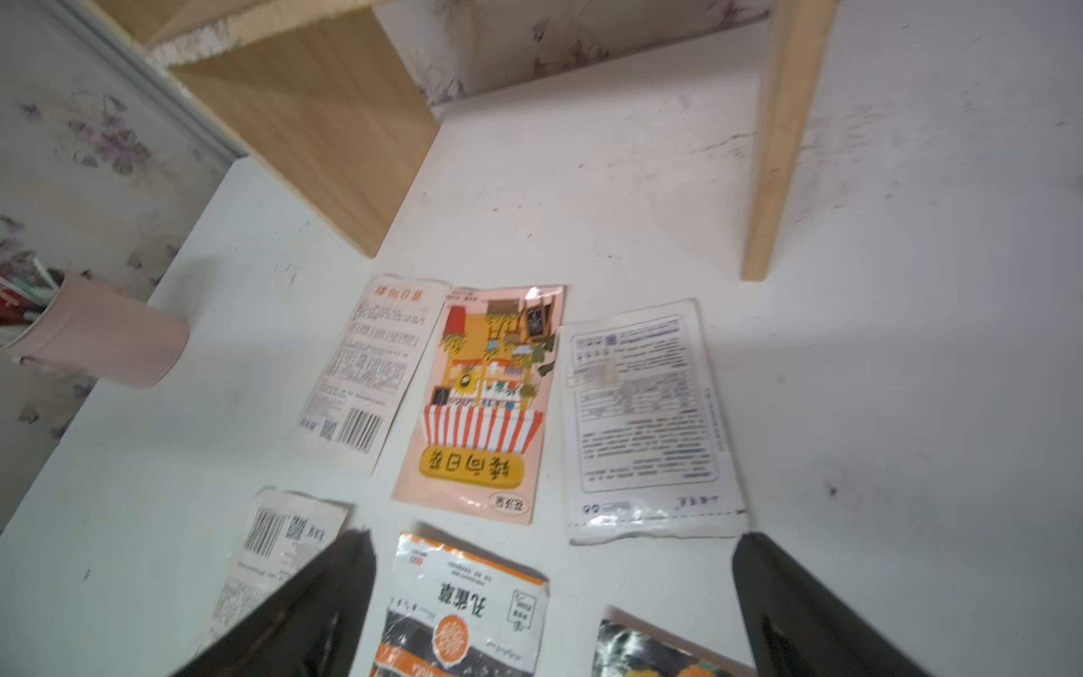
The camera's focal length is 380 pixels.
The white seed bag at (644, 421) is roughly 11 centimeters across.
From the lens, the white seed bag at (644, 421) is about 26 centimeters away.
